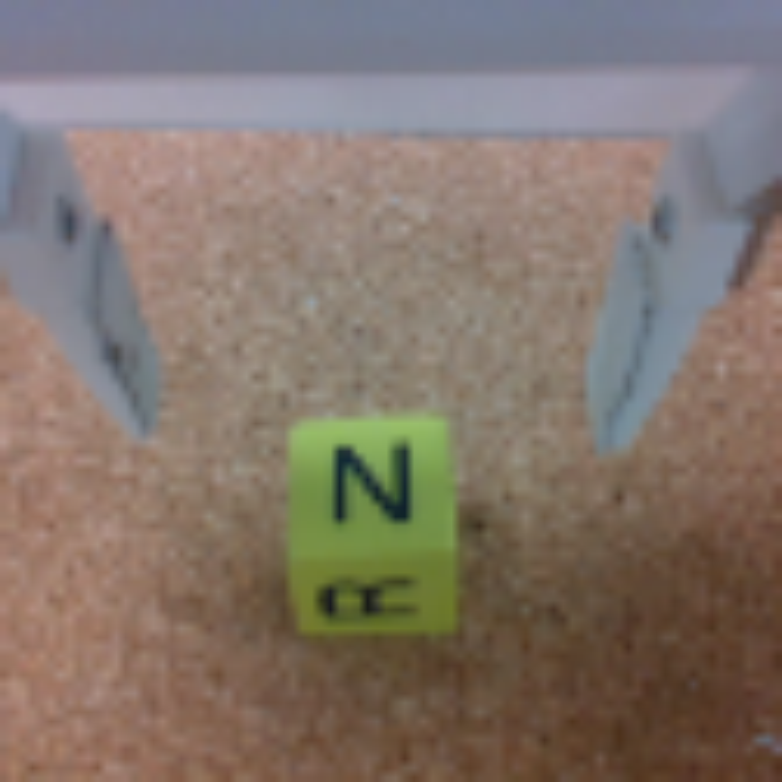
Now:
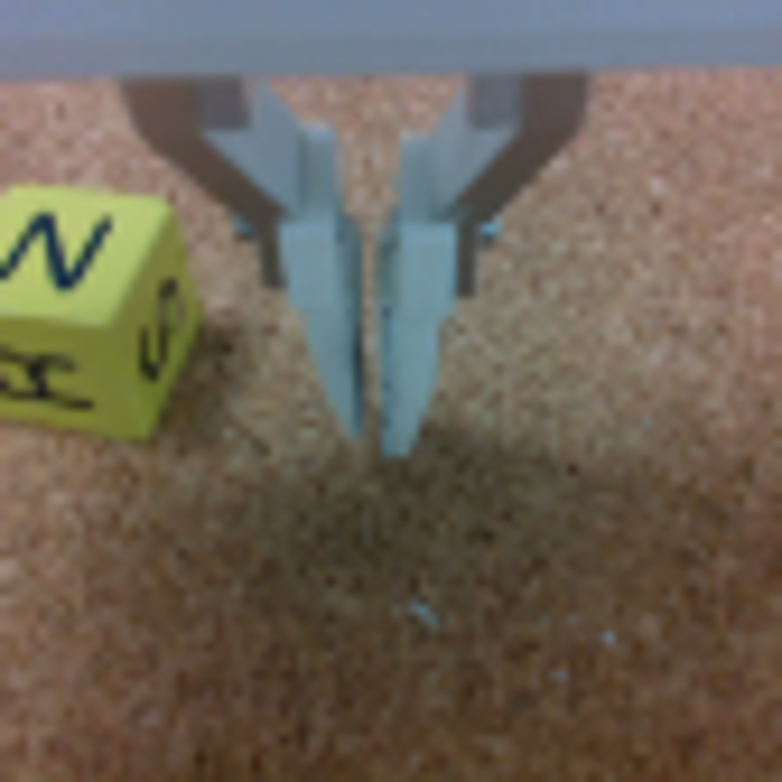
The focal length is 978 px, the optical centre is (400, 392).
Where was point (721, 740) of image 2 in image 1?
out of view
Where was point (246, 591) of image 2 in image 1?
[611, 758]
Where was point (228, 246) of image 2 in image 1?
hidden
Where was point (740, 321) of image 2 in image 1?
out of view
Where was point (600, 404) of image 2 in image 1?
out of view
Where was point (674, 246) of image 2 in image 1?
out of view
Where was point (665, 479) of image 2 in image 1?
out of view
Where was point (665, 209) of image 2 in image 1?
out of view
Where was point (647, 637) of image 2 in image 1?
out of view
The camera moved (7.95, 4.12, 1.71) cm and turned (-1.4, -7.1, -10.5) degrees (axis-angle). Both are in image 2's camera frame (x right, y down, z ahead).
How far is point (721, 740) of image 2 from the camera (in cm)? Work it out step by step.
Match in image 1: out of view, so can't triangulate
Depth ≈ 15.7 cm
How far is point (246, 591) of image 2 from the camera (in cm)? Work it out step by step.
Match in image 1: (611, 758)
Lens distortion: small
With the camera's turn undone = (611, 758) rotated by (1.4, 7.1, 10.5) degrees = (668, 786)
Disparity in x = 668 - 246 = 422 px
Pixels from centre = 668 - 400 = 268 px
Depth = (focal length * move right - pixels from centre * move ahead) / disparity = (978 * 7.95 - 268 * 1.71) / 422 = (7775.1 - 458.28) / 422 = 7316.82 / 422 = 17.3 cm
